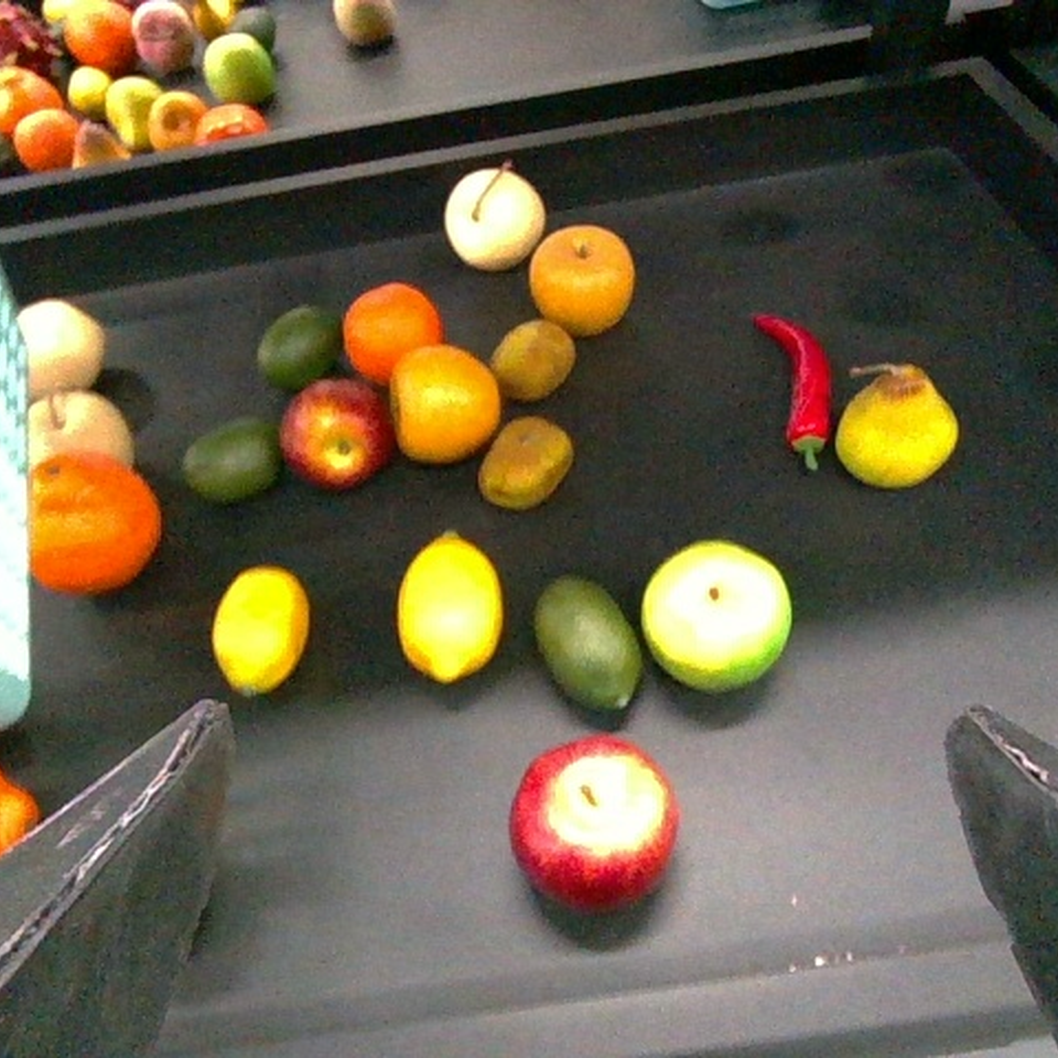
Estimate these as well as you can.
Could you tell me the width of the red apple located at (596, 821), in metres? 0.081 metres
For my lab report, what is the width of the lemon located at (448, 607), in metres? 0.064 metres
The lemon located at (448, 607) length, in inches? 3.9 inches
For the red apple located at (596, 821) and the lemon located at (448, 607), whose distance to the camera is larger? The lemon
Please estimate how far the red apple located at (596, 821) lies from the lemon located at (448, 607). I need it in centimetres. 16.2 centimetres
